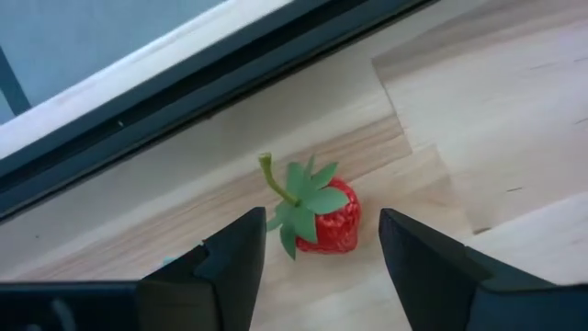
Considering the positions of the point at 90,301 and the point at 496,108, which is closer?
the point at 90,301

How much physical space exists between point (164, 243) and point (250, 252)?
0.087 meters

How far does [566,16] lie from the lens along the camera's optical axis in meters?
0.124

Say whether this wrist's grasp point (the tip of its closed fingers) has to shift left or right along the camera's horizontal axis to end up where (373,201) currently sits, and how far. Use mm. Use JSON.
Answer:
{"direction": "right", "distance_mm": 25}

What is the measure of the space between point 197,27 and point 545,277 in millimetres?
190

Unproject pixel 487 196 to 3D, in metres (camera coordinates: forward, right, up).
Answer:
(0.132, 0.085, -0.012)

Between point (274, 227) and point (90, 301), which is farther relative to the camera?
point (274, 227)

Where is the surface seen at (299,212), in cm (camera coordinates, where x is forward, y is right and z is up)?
(12.8, 0.1, -1.9)

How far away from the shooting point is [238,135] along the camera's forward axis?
5.59 inches

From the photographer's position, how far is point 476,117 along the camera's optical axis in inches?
5.14

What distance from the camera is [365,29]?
132 millimetres

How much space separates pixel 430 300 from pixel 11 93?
0.210 meters

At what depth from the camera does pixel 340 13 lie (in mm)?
120

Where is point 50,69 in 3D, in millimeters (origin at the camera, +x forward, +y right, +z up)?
(150, -126, 51)

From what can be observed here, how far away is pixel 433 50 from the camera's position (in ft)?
0.430

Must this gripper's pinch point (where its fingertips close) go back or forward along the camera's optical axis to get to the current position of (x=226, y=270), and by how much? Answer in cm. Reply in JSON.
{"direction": "back", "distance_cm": 4.5}

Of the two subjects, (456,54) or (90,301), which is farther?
(456,54)

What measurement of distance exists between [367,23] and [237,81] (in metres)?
0.061

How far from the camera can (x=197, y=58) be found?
12.8 centimetres

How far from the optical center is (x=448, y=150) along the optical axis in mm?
133

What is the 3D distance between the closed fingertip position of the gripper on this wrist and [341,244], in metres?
0.023

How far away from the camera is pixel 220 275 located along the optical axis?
6.1cm

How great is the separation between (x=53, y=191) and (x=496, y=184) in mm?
216

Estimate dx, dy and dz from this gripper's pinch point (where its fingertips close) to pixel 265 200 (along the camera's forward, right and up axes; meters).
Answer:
(0.033, -0.025, 0.004)

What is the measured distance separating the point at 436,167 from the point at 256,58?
0.093 m
